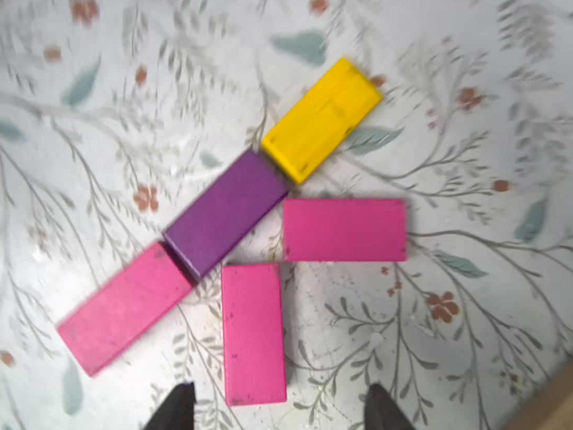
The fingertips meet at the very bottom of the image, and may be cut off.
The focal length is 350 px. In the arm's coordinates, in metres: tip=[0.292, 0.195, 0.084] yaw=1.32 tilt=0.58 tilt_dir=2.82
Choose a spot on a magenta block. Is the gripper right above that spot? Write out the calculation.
Magenta block: at (250, 283)
Spot straight below the gripper: (276, 338)
Offset right in the image ≈ -0.012 m
Offset up in the image ≈ 0.024 m
Image right, in the arm's axes = (cos(yaw), sin(yaw)) = (cos(1.32), sin(1.32)) = (0.248, 0.969)
Image up, in the arm's axes = (-sin(yaw), cos(yaw)) = (-0.969, 0.248)
Move = offset right × image right + offset up × image up = -0.012 × (0.248, 0.969) + 0.024 × (-0.969, 0.248) = (-0.026, -0.006) m
New position = tip + move = (0.292, 0.195) + (-0.026, -0.006) = (0.266, 0.189) m
Distance to move = √((-0.026)² + (-0.006)²) = 0.027 m
Lined up (within 0.02 m)? 0.027 ≥ 0.02, so no
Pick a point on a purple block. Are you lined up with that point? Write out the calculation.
Purple block: at (246, 190)
Spot straight below the gripper: (276, 338)
Offset right in the image ≈ -0.015 m
Offset up in the image ≈ 0.066 m
Image right, in the arm's axes = (cos(yaw), sin(yaw)) = (cos(1.32), sin(1.32)) = (0.248, 0.969)
Image up, in the arm's axes = (-sin(yaw), cos(yaw)) = (-0.969, 0.248)
Move = offset right × image right + offset up × image up = -0.015 × (0.248, 0.969) + 0.066 × (-0.969, 0.248) = (-0.068, 0.002) m
New position = tip + move = (0.292, 0.195) + (-0.068, 0.002) = (0.224, 0.197) m
Distance to move = √((-0.068)² + 0.002²) = 0.068 m
Lined up (within 0.02 m)? 0.068 ≥ 0.02, so no
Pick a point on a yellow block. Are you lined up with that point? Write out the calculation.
Yellow block: at (330, 111)
Spot straight below the gripper: (276, 338)
Offset right in the image ≈ 0.026 m
Offset up in the image ≈ 0.104 m
Image right, in the arm's axes = (cos(yaw), sin(yaw)) = (cos(1.32), sin(1.32)) = (0.248, 0.969)
Image up, in the arm's axes = (-sin(yaw), cos(yaw)) = (-0.969, 0.248)
Move = offset right × image right + offset up × image up = 0.026 × (0.248, 0.969) + 0.104 × (-0.969, 0.248) = (-0.094, 0.051) m
New position = tip + move = (0.292, 0.195) + (-0.094, 0.051) = (0.198, 0.246) m
Distance to move = √((-0.094)² + 0.051²) = 0.107 m
Lined up (within 0.02 m)? 0.107 ≥ 0.02, so no
